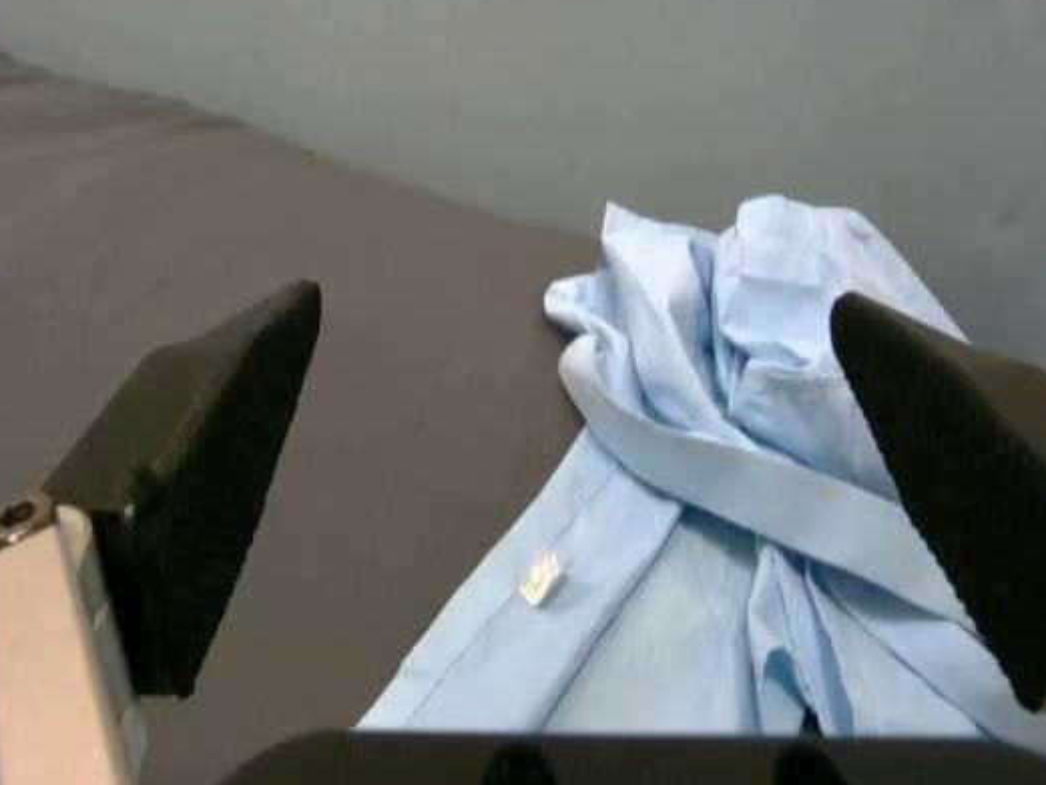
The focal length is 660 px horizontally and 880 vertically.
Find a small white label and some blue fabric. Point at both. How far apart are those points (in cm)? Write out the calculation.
Small white label: at (537, 585), depth ≈ 36.4 cm
Blue fabric: at (751, 585), depth ≈ 39.7 cm
Offset in the image plane ≈ 13.2 cm
Depth offset = 39.7 − 36.4 = 3.3 cm
Total distance = √(offset in the image plane² + depth offset²) = √(13.2² + 3.3²) = 13.6 cm
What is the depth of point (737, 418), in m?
0.431
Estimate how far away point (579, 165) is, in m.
0.764
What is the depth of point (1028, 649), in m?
0.086
